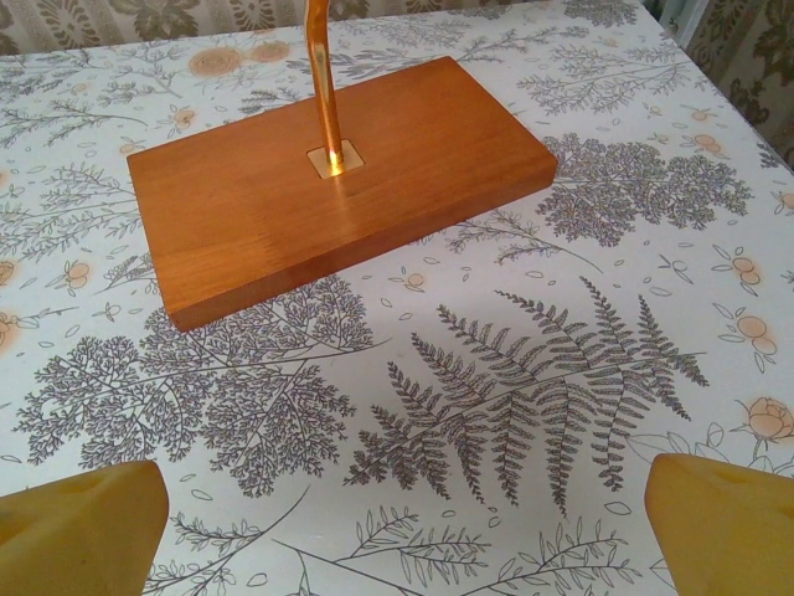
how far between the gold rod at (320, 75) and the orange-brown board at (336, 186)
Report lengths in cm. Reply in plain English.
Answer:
The estimated distance from the orange-brown board to the gold rod is 6 cm.
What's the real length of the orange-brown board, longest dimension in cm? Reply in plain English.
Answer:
Lengthwise, the orange-brown board comes in at around 21 cm.
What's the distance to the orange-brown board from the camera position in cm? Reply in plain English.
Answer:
In camera coordinates, the orange-brown board has a depth of 25 cm.
